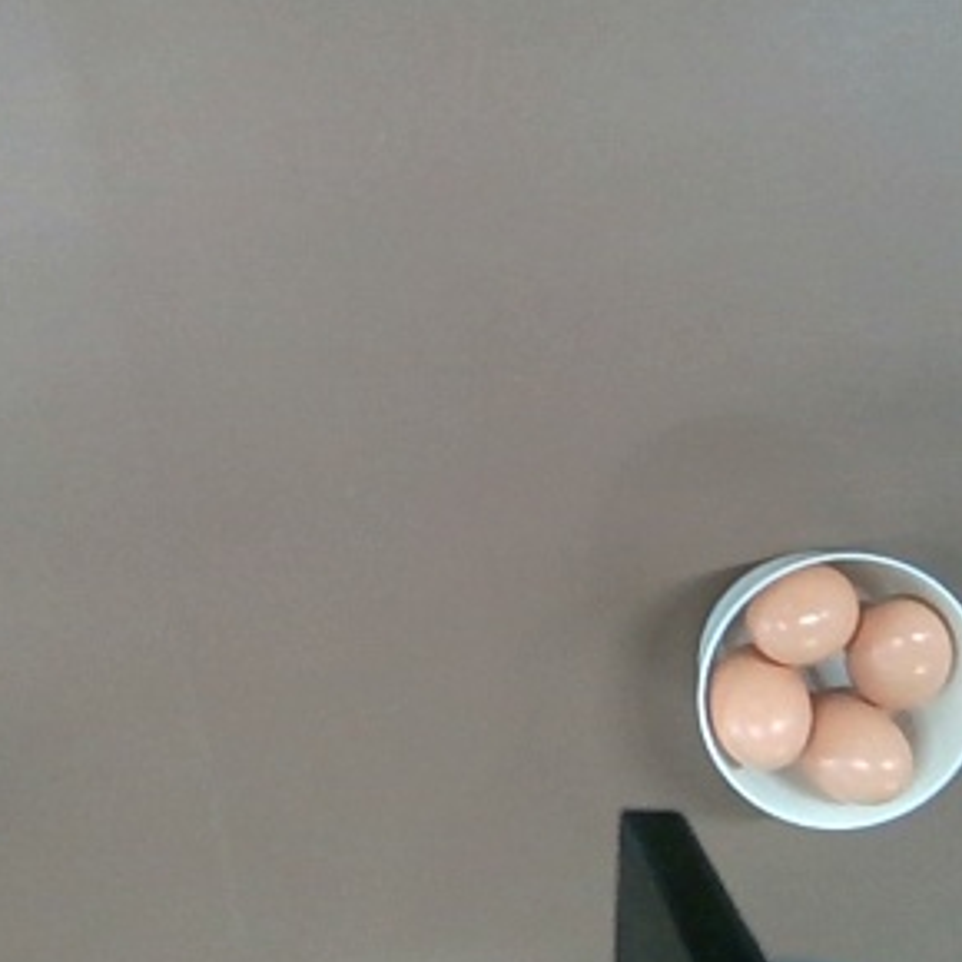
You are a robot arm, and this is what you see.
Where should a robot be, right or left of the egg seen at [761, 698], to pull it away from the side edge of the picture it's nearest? left
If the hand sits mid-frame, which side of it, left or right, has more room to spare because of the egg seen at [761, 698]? left
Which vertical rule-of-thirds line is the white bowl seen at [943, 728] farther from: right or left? left
